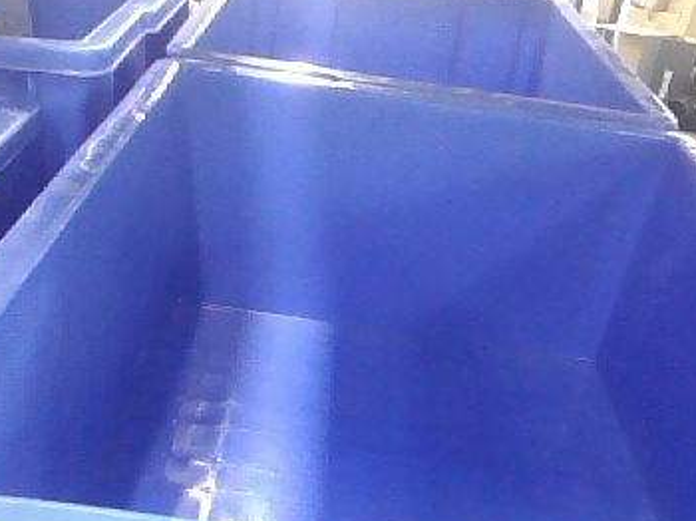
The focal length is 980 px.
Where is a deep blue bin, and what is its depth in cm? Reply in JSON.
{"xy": [352, 22], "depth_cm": 102.7}
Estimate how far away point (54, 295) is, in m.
0.380
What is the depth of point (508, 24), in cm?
102.3
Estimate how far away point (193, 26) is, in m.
0.691
